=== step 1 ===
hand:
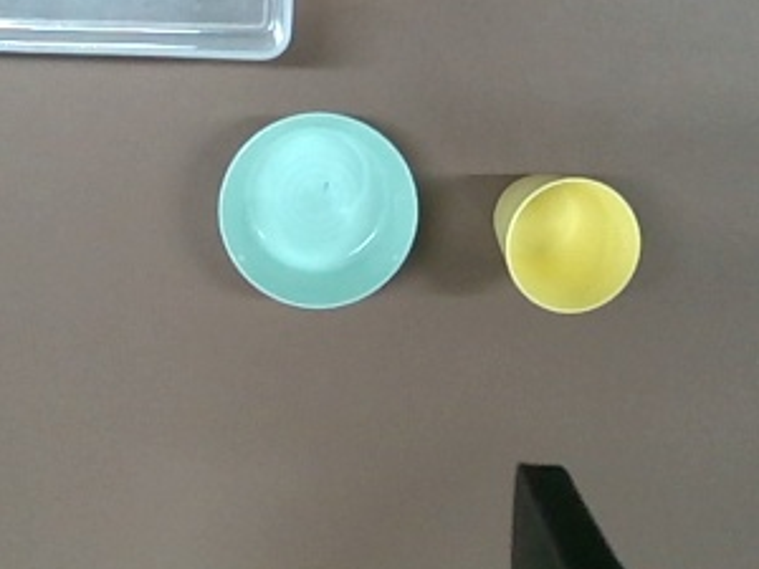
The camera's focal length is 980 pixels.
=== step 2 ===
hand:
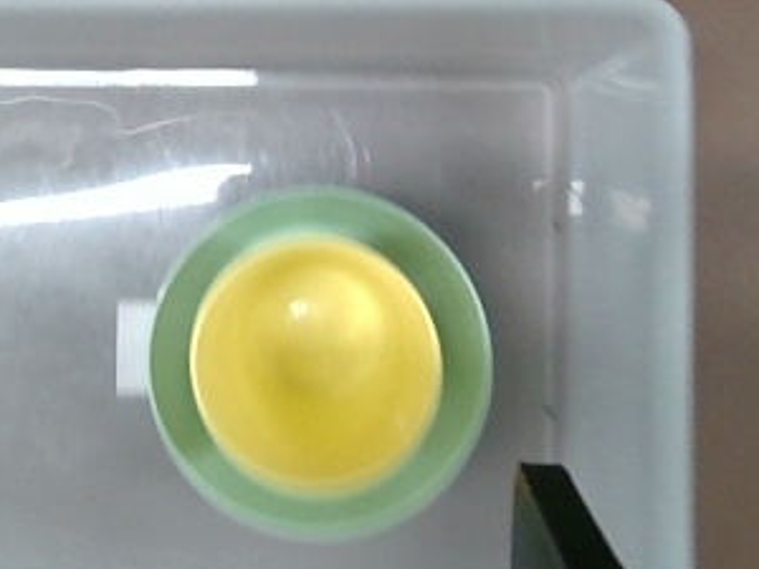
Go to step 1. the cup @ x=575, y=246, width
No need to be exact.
Around 3 inches.
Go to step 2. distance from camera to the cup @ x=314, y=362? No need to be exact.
Around 12 inches.
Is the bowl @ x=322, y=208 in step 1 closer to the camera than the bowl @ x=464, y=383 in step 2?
No.
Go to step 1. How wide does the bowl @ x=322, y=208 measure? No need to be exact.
Around 5 inches.
